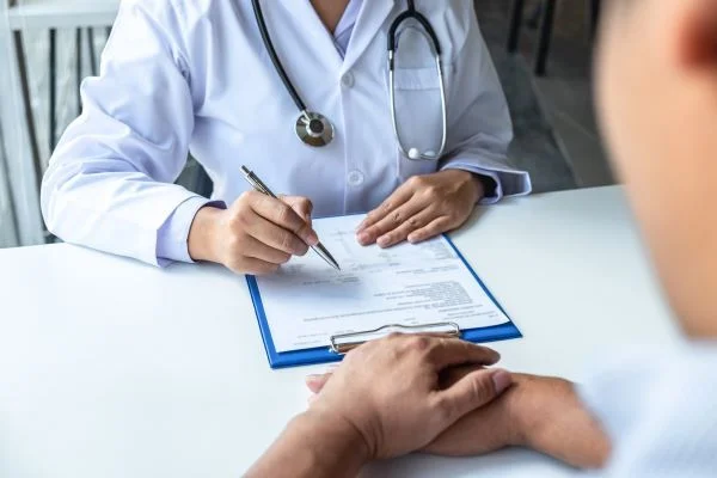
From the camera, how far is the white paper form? 125 centimeters.
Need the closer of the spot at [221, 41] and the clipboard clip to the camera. The clipboard clip.
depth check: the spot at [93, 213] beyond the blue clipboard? Yes.
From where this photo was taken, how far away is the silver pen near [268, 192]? 129 centimeters.
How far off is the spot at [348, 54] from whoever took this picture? 146 centimeters.
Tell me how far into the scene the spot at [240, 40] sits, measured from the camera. 143 centimeters.
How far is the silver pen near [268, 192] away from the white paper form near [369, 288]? 14 centimeters.
